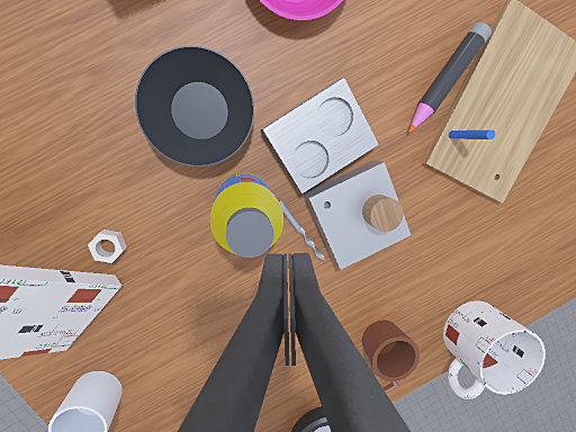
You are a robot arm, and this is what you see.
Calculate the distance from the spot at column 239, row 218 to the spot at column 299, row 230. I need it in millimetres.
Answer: about 141 millimetres
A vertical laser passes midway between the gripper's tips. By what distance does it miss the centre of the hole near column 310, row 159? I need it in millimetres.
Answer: about 60 millimetres
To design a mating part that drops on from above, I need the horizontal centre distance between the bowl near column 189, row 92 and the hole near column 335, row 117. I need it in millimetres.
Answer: about 118 millimetres
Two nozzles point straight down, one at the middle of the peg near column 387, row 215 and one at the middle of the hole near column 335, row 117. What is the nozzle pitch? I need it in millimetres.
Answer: about 96 millimetres
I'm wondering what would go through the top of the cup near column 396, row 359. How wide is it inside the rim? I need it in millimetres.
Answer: about 42 millimetres
